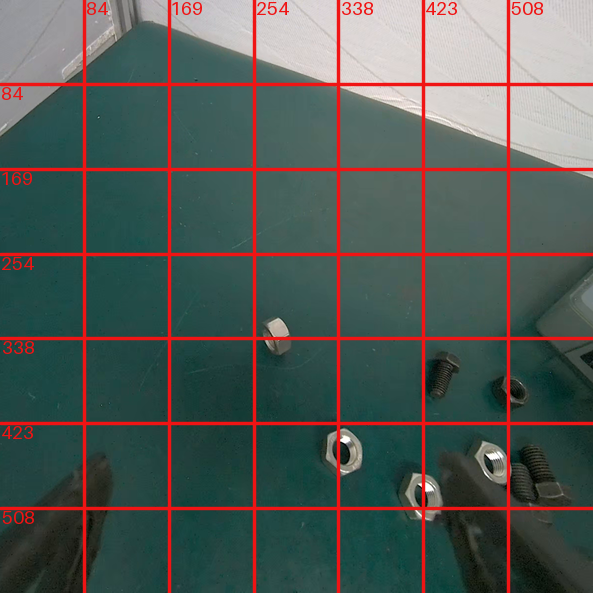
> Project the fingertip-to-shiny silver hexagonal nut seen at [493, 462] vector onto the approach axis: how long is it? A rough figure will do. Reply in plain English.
Looking down the gripper's axis, the fingertips are behind the shiny silver hexagonal nut seen at [493, 462] by 88mm.
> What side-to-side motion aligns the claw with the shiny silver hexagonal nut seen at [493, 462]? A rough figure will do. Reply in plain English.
The sideways correction needed to align the end effector with the shiny silver hexagonal nut seen at [493, 462] is 151mm to the right.
